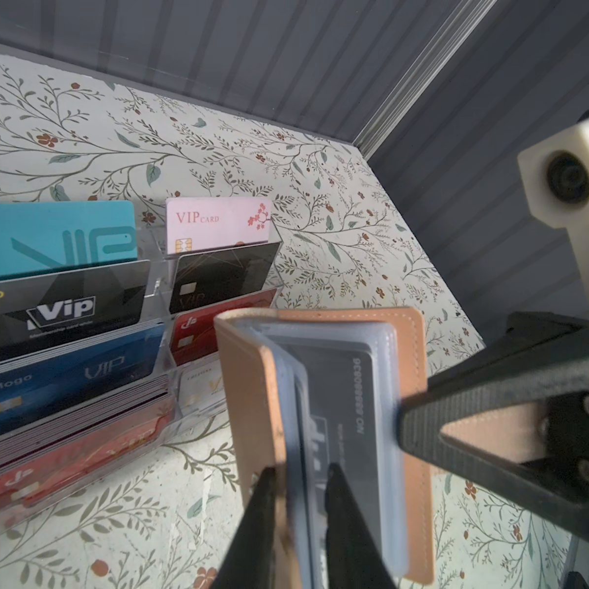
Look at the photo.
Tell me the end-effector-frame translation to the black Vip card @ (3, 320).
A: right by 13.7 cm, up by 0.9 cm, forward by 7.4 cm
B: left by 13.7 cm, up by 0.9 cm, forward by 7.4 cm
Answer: B
